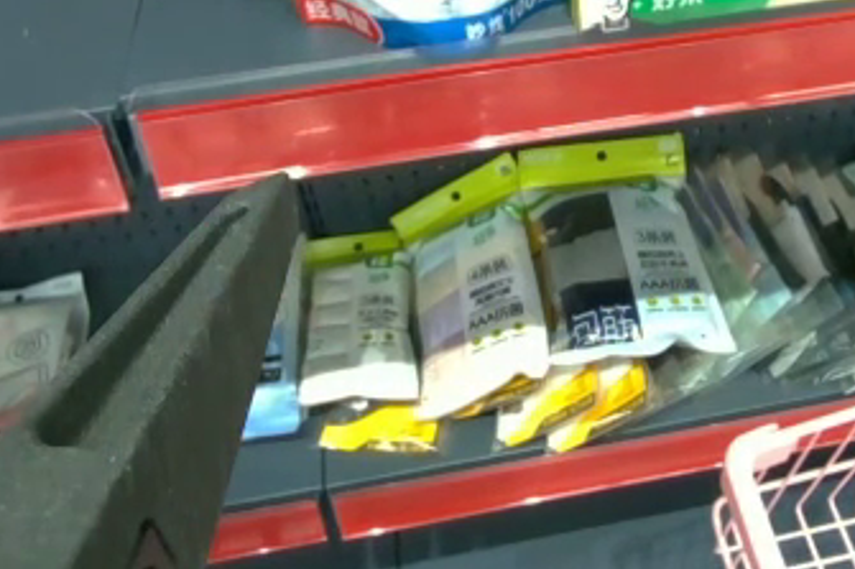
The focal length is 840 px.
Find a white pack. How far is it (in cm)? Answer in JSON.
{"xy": [356, 355], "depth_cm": 67.5}
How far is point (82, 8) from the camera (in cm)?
40.5
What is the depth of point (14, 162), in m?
0.351
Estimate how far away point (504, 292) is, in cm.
67.0
